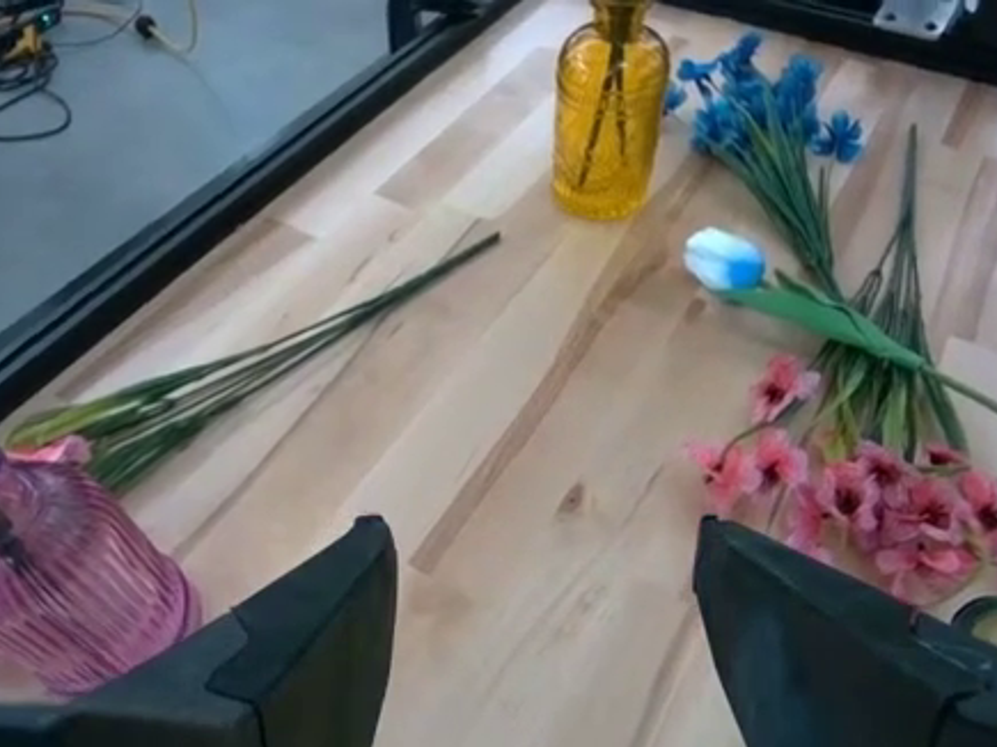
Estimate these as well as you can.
remaining gripper advance to the yellow vase	35.2 centimeters.
shift to point the gripper at the yellow vase	Right by 6.2 centimeters and up by 10.4 centimeters.
the leaf located at [794, 308] distance from fingertips	33.2 centimeters.
